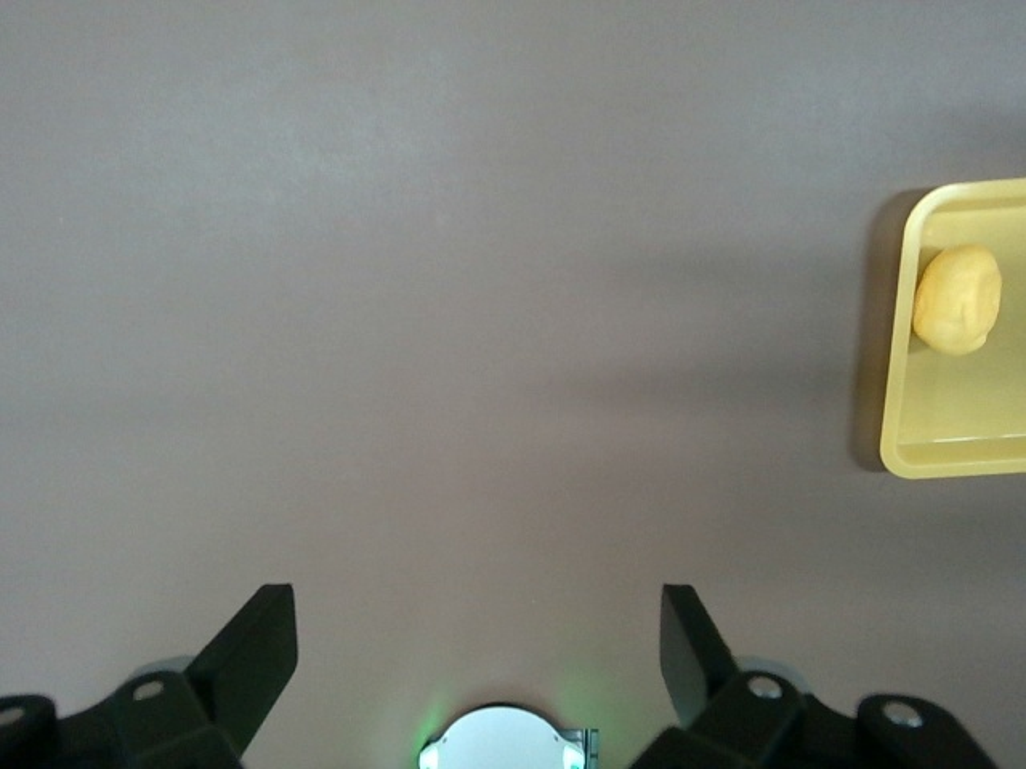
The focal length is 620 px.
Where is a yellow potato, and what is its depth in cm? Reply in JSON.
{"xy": [956, 305], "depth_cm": 49.2}
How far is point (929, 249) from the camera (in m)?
0.526
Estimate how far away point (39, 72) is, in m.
0.501
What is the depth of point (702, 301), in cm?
54.6
